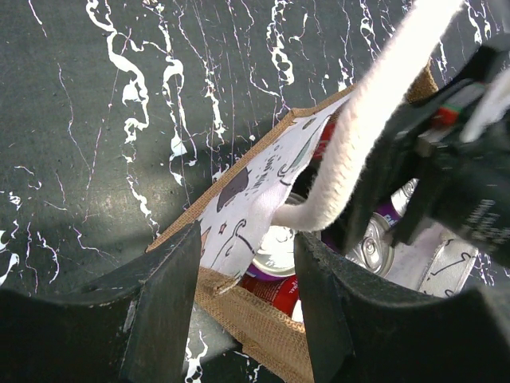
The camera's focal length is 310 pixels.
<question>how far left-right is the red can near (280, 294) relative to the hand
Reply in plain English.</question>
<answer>From here, 0.9 inches to the right.</answer>
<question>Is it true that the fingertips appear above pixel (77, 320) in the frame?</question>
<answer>Yes.</answer>
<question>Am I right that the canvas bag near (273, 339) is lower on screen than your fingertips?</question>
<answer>Yes.</answer>
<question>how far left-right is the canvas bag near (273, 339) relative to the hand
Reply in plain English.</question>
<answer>From here, 0.7 inches to the right.</answer>
